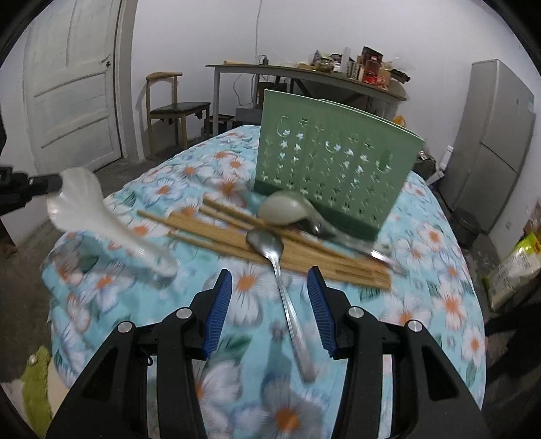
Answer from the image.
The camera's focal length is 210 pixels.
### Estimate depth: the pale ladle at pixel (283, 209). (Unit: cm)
22.4 centimeters

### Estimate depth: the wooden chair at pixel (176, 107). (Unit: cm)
122.0 centimeters

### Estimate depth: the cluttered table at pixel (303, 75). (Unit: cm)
88.6 centimeters

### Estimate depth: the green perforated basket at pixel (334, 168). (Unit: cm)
21.7 centimeters

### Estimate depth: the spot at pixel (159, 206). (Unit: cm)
23.5 centimeters

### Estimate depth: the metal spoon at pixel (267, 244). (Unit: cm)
20.4 centimeters

